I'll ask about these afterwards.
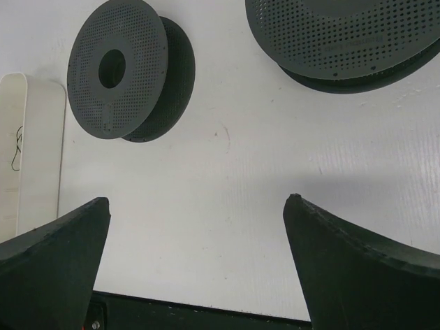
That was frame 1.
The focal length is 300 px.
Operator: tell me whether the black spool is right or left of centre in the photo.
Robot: Left.
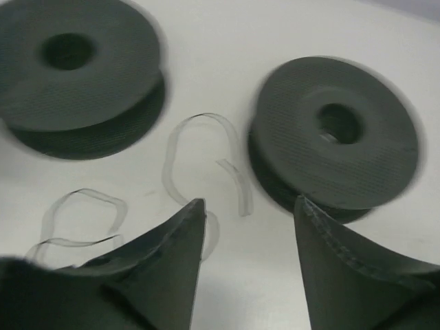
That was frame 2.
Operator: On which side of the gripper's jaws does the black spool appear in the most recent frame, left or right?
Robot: Right.
